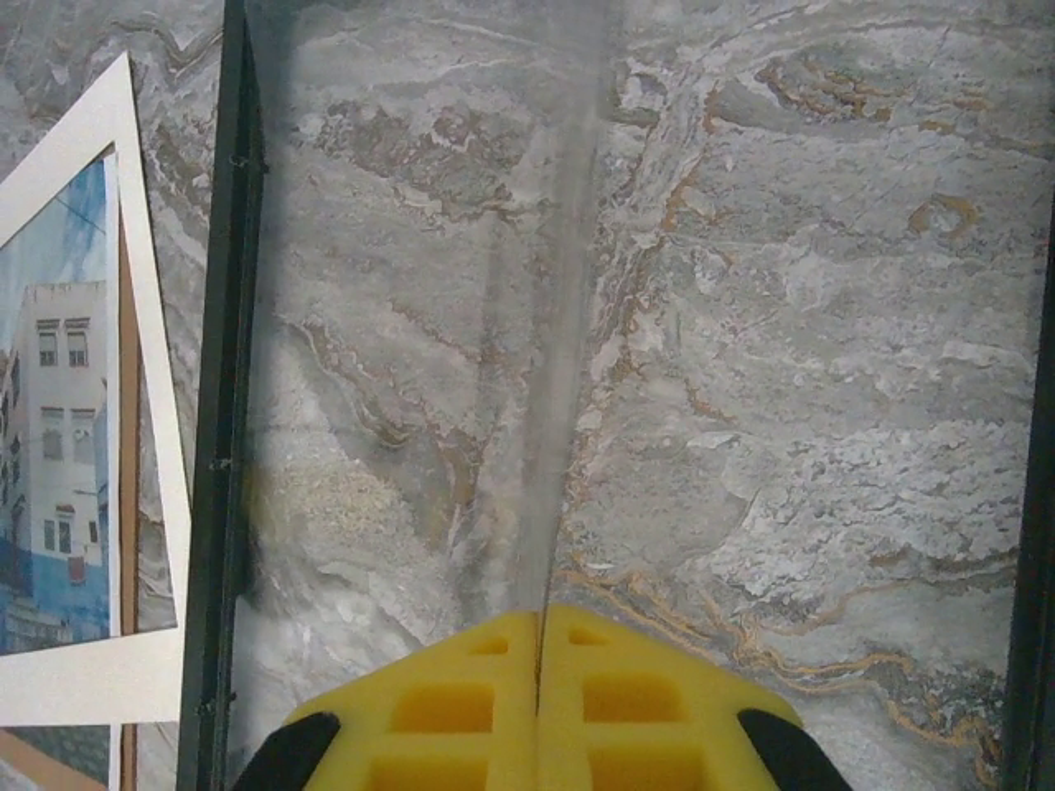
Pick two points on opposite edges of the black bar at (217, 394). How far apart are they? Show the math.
Physical span ~ 2.1 cm
Endpoints: (198, 394), (245, 396)
Span in the image = sqrt((245 - 198)**2 + (396 - 394)**2) = 47 px
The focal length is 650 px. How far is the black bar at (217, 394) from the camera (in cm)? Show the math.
Depth = focal length * physical span / span in the image = 650 * 2.1 / 47 = 29.0 cm
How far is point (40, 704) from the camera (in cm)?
44.5
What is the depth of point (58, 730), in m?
0.431
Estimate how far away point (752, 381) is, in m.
0.194
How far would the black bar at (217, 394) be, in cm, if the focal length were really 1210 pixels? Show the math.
Depth = focal length * physical span / span in the image = 1210 * 2.1 / 47 = 54.1 cm
